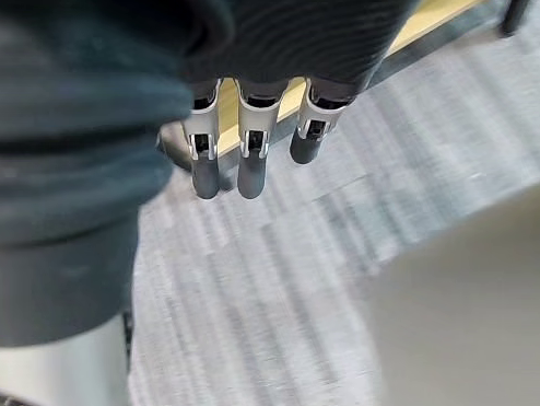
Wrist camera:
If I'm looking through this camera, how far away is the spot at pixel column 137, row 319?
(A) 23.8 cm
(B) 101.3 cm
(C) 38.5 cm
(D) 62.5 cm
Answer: D
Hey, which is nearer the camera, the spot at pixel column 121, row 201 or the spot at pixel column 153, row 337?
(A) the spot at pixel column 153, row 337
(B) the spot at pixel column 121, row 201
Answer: B
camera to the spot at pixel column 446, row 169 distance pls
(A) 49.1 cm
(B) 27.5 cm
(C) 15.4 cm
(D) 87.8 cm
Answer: A
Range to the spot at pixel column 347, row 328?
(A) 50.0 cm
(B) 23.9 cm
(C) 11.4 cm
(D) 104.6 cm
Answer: A
